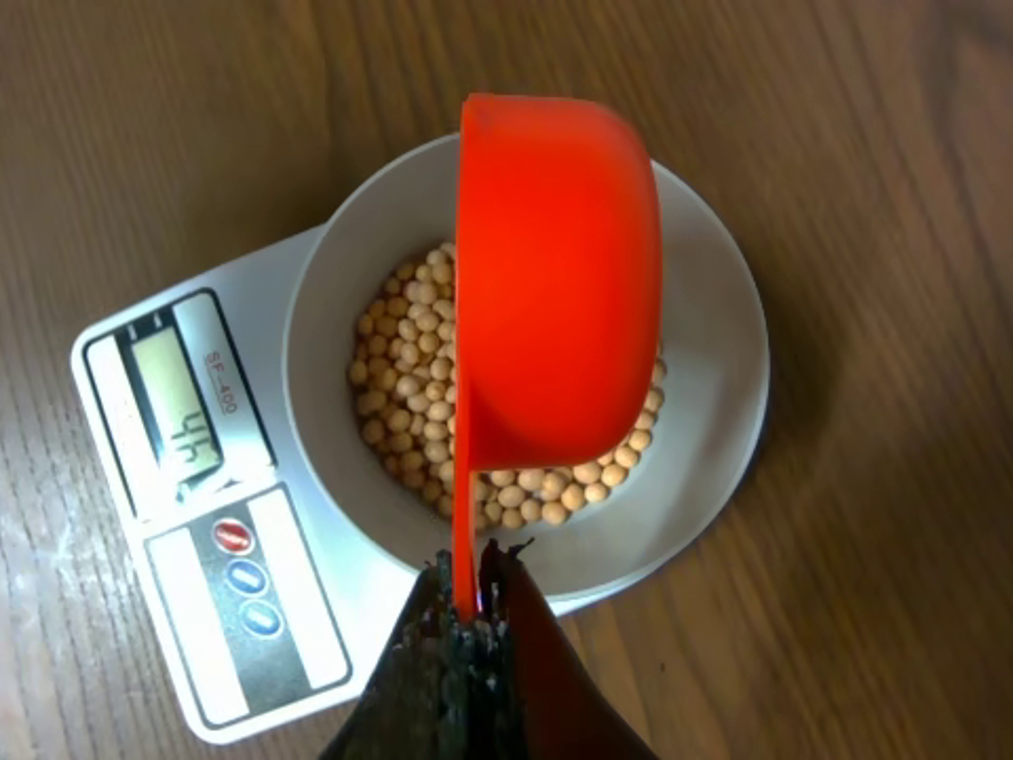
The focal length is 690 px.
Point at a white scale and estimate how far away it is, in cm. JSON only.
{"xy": [275, 592], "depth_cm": 22.7}
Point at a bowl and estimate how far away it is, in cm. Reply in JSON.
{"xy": [589, 556], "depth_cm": 17.5}
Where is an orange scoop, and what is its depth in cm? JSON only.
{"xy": [556, 214], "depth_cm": 9.5}
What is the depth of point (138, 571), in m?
0.235
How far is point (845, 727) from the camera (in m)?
0.232
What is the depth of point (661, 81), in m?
0.261
